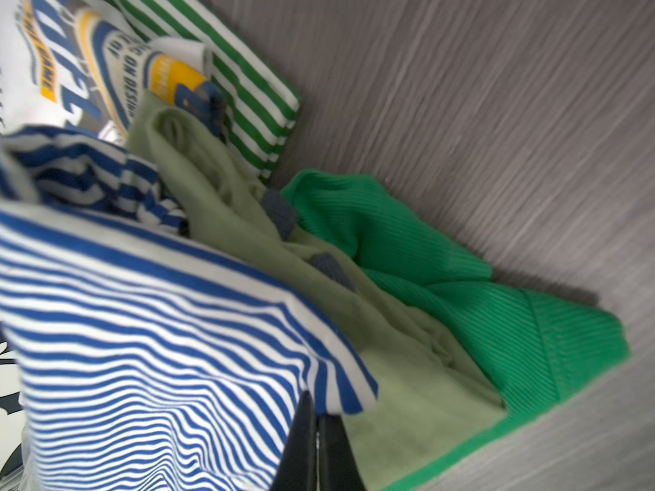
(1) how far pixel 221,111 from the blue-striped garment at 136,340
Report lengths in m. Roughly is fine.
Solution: 0.10
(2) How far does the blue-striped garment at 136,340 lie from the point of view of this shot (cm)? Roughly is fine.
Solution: 10
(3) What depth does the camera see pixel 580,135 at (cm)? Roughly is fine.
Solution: 9
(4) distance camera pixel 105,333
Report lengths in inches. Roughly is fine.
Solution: 4
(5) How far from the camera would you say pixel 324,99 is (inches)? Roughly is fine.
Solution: 5
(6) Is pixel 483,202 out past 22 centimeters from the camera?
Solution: no
